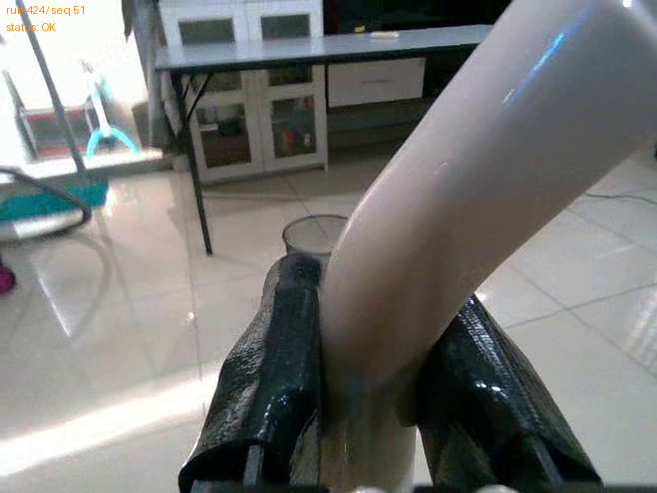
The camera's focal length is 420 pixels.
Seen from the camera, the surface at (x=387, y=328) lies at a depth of 6.1 cm.
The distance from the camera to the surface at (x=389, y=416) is 7.2 cm.
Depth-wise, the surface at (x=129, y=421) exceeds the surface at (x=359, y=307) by 84.9 cm.
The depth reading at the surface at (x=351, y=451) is 7.7 cm.
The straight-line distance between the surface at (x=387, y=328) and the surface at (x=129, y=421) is 103.2 cm.
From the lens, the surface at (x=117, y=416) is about 92.3 cm away.
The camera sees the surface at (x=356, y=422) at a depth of 7.2 cm.
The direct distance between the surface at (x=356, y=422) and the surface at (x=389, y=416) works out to 0.6 cm.
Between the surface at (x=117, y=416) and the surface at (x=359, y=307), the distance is 105.3 cm.
